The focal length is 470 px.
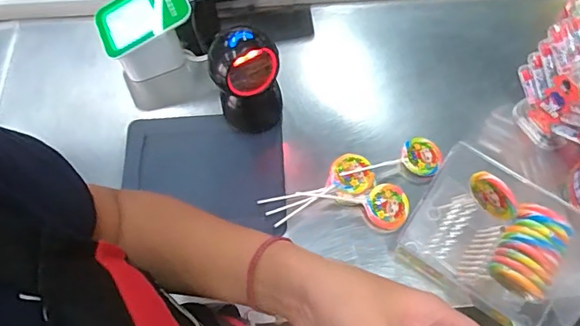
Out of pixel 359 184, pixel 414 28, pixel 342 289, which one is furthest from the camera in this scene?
pixel 414 28

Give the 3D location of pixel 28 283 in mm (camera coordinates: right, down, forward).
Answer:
(-120, 56, 227)

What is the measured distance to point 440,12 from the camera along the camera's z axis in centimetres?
81.1

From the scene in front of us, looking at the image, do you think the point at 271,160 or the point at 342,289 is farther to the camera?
the point at 271,160

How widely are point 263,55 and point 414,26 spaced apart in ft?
1.08

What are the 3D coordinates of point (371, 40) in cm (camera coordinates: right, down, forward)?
(14.0, -21.0, 80.0)

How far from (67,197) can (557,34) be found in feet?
1.97

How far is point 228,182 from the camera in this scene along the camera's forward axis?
684 millimetres

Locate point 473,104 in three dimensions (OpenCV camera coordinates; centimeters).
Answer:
(28.8, -9.2, 72.5)

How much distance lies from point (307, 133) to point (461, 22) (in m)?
0.35

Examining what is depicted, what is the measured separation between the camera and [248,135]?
2.334 ft

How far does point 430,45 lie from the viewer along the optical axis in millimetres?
781

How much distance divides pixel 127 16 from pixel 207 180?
10.94 inches

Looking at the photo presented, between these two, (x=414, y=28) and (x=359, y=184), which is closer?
(x=359, y=184)

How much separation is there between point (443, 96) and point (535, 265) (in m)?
0.34

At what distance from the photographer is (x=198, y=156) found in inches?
27.44

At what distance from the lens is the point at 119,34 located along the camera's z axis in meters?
0.71

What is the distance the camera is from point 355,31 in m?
0.81

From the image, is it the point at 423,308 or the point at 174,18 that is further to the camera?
the point at 174,18

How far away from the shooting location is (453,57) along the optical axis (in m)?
0.76

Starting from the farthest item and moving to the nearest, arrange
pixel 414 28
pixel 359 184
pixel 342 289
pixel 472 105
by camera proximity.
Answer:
pixel 414 28 > pixel 472 105 > pixel 359 184 > pixel 342 289

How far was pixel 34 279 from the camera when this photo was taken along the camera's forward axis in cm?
23.1

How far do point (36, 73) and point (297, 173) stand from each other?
0.48 meters
